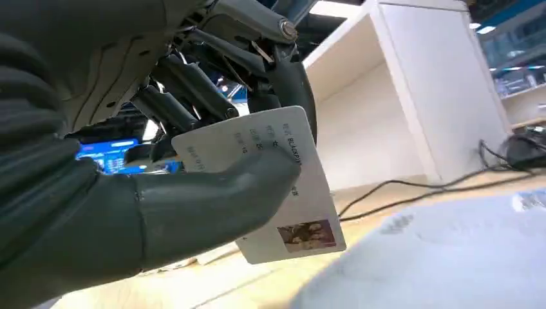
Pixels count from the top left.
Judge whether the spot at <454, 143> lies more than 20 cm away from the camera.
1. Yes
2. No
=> 1.
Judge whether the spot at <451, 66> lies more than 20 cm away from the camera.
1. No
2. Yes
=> 2.
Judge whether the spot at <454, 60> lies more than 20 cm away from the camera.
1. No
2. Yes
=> 2.
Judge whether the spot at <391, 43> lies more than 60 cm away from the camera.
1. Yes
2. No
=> 2.
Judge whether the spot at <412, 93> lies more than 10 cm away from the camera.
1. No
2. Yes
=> 2.
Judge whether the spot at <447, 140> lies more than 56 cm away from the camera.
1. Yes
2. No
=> 2.
